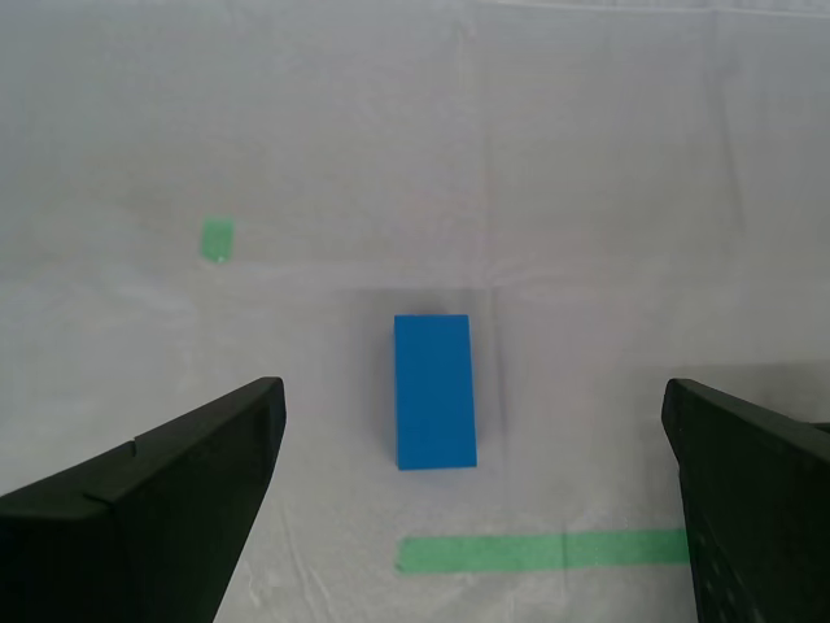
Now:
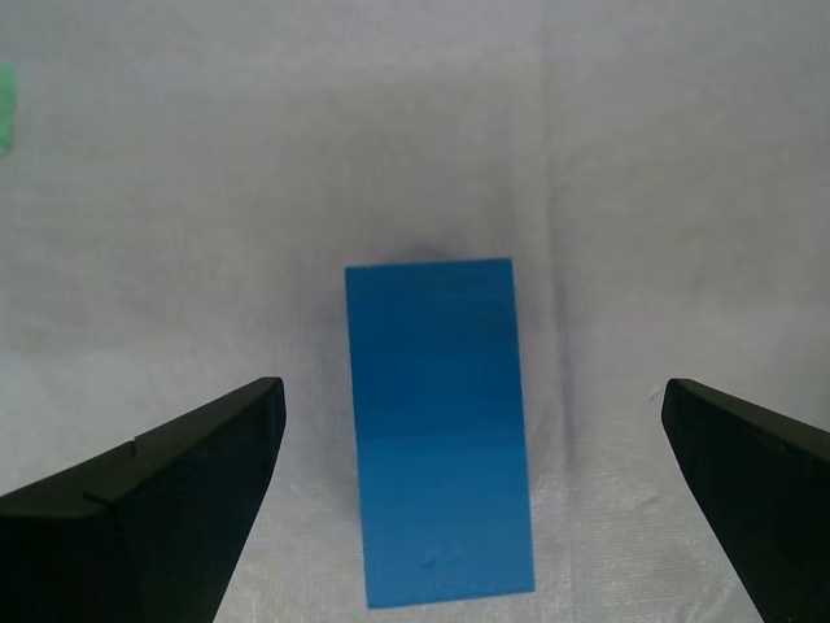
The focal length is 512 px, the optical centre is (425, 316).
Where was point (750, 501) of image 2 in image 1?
on the gripper
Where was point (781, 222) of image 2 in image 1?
[613, 305]
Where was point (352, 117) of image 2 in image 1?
[394, 248]
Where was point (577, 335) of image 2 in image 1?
[506, 359]
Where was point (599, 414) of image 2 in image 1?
[518, 400]
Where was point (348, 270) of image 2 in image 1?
[395, 316]
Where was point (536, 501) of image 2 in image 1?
[484, 445]
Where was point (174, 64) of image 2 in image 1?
[309, 221]
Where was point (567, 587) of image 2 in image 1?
[501, 492]
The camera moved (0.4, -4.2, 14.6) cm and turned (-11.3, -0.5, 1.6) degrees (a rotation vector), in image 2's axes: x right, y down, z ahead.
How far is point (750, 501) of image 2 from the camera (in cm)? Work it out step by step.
Match in image 1: it moves with the camera, so can't triangulate
Estimated depth ≈ 8.1 cm
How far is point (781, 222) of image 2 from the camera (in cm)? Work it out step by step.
Match in image 1: (613, 305)
Lens distortion: small
Corrected for the turn = (613, 305) rotated by (11.3, 0.5, -1.6) degrees = (621, 196)
Disparity in x = 621 - 781 = -160 px
Pixels from centre = 621 - 425 = 196 px
Depth = (focal length * move right - pixels from centre * move ahead) / disparity = (512 * 0.4 - 196 * 14.6) / (-160) = (204.8 - 2861.6) / (-160) = -2656.8 / (-160) = 16.6 cm
